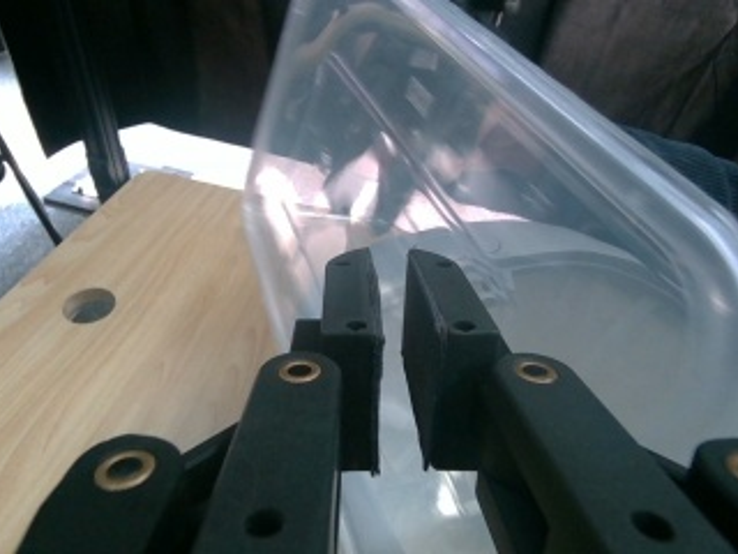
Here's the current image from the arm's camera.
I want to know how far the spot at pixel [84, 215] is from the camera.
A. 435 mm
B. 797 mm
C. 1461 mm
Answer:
C.
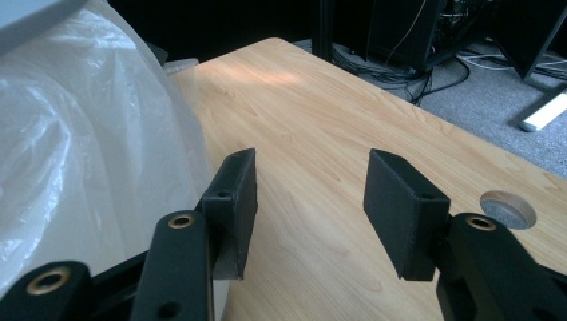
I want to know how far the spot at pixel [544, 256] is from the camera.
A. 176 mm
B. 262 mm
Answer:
B.
